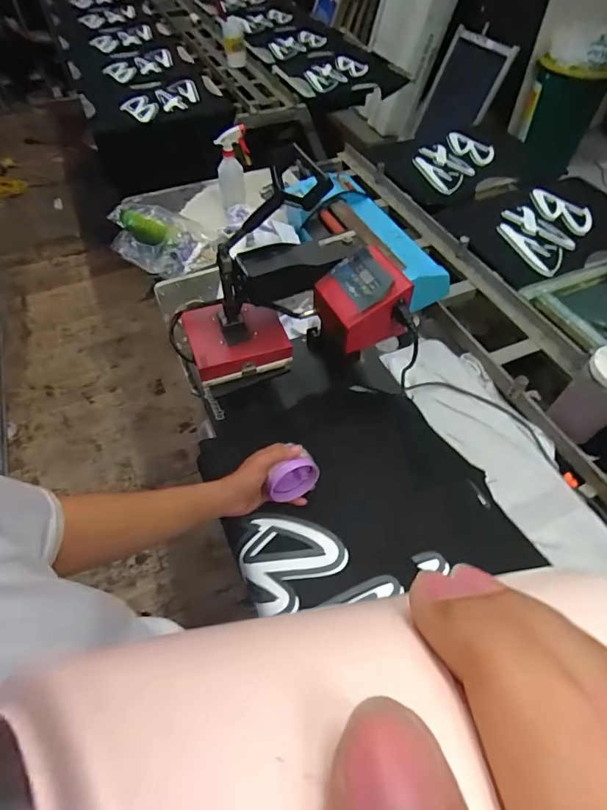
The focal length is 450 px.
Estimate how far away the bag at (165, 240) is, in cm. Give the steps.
Opposite edges: (108, 215), (197, 261)
Actual size ≈ 27.3 cm
Apparent size = √((197 − 108)² + (261 − 215)²) = 100 px
Distance = focal length × actual size / apparent size = 450 × 27.3 / 100 = 122.8 cm
